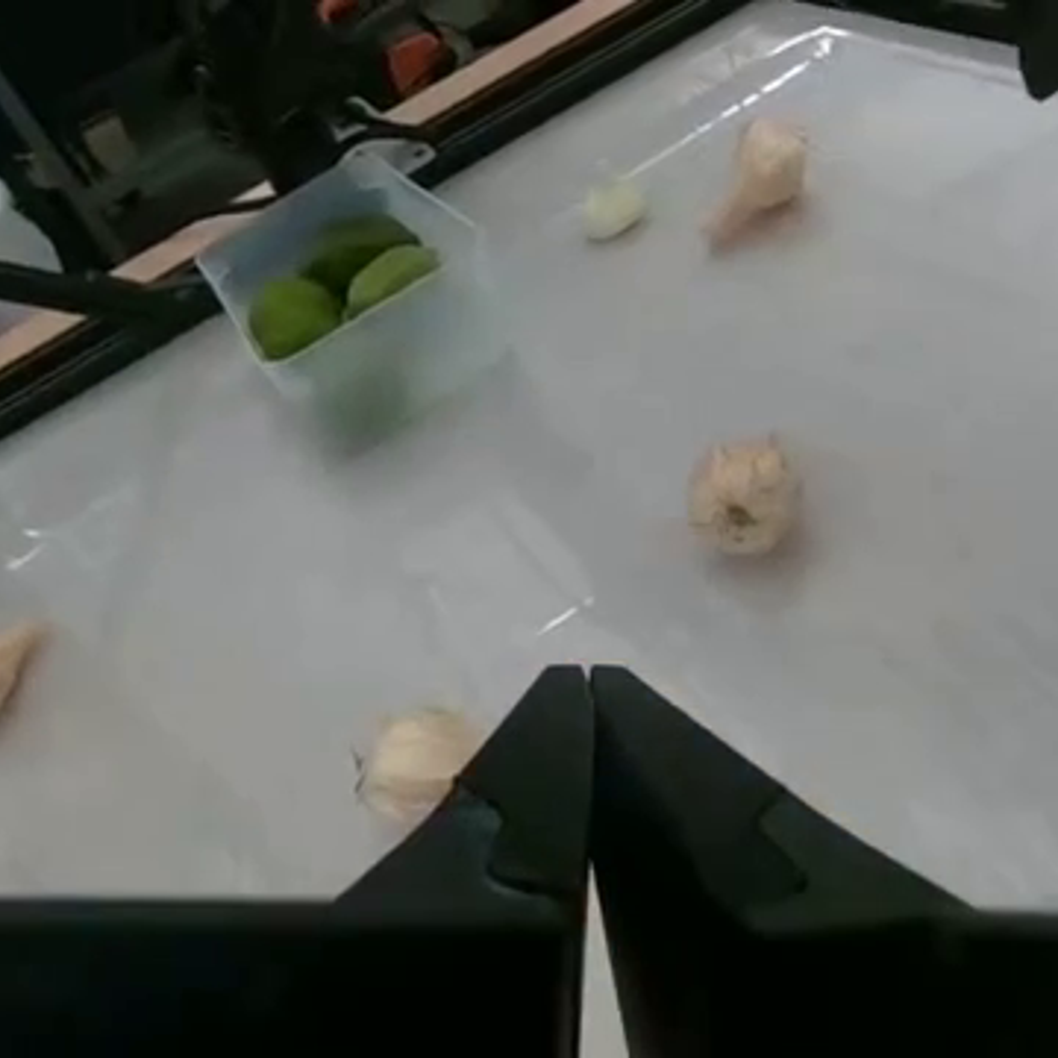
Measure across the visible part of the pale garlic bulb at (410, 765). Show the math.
Actual size ≈ 3.8 cm
Opposite edges: (380, 811), (448, 709)
Size in the image = √((448 − 380)² + (811 − 709)²) = 123 px
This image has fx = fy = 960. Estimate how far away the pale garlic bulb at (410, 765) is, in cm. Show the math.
Depth = focal length × actual size ÷ size in the image = 960 × 3.8 ÷ 123 = 29.7 cm
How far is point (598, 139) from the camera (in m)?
0.631
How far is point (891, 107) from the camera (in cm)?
53.4
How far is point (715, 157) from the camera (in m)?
0.563
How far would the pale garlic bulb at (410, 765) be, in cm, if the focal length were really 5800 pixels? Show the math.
Depth = focal length × actual size ÷ size in the image = 5800 × 3.8 ÷ 123 = 179.2 cm
